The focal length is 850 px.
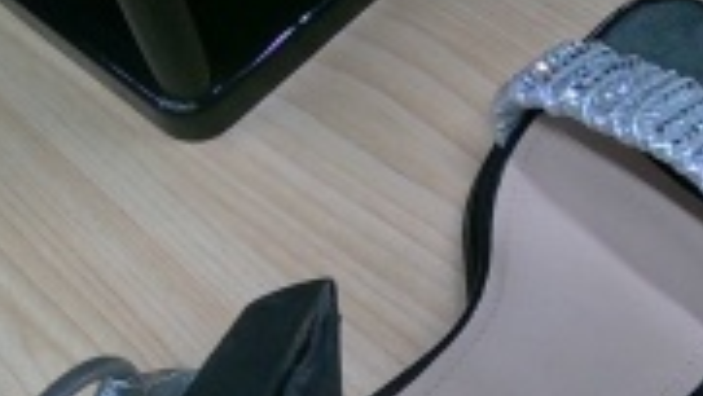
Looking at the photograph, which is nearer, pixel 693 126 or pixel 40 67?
pixel 693 126

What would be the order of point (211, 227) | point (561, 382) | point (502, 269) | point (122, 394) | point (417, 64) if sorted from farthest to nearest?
point (417, 64) → point (211, 227) → point (502, 269) → point (561, 382) → point (122, 394)

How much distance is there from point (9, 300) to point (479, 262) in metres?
0.124

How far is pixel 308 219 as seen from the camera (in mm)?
239

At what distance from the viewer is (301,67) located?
0.266 m

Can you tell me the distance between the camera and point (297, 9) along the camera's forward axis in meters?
0.264

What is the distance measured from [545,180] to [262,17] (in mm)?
100

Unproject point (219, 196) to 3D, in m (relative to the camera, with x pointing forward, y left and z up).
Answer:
(0.245, 0.036, 0.000)

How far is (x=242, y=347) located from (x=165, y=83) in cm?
16.7

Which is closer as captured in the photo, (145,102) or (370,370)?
(370,370)

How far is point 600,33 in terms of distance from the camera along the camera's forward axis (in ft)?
0.793

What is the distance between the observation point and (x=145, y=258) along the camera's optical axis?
0.779 feet

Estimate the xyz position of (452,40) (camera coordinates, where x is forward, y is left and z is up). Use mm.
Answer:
(266, -32, 48)

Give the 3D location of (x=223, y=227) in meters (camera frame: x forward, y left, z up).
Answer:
(0.240, 0.034, -0.008)

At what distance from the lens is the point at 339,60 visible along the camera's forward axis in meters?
0.266

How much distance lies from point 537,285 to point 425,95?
0.079m

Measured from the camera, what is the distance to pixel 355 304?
0.224 metres

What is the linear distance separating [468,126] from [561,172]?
1.55 inches

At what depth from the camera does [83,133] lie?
0.853 feet

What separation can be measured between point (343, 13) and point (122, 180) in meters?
0.083

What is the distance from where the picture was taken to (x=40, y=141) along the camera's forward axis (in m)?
0.260

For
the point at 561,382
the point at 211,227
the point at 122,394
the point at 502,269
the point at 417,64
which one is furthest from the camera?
the point at 417,64

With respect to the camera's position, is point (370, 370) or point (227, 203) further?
point (227, 203)
